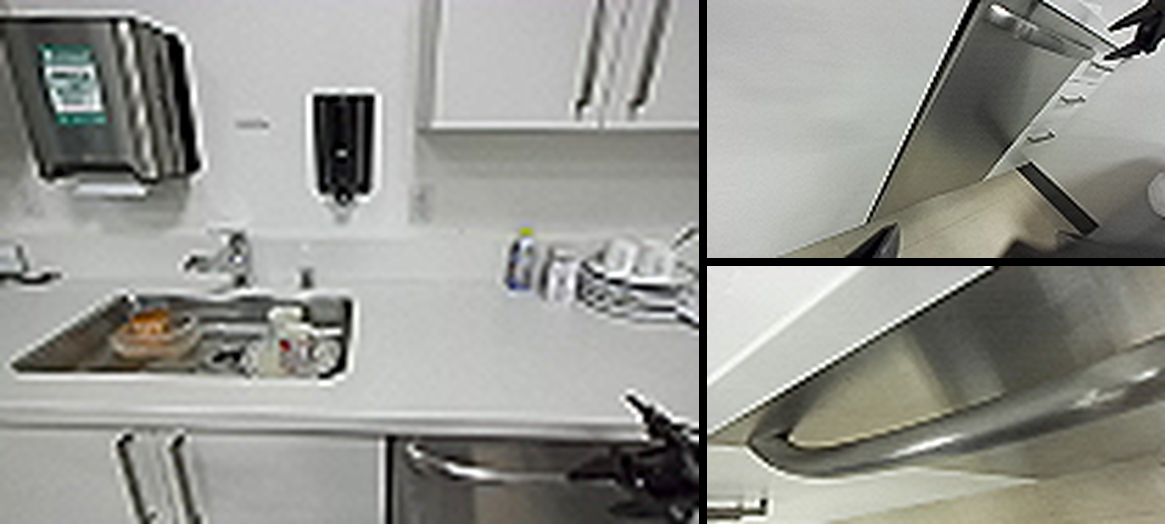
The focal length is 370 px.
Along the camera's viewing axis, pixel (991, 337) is 0.194 m out.
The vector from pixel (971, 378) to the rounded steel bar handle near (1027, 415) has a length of 0.064 m.
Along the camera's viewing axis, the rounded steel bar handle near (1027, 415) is 0.181 m out.
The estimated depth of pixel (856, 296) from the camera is 0.159 m.
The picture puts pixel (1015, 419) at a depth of 0.184 m.
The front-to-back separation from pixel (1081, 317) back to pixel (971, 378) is 0.053 m.
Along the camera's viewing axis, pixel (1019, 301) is 0.167 m out.
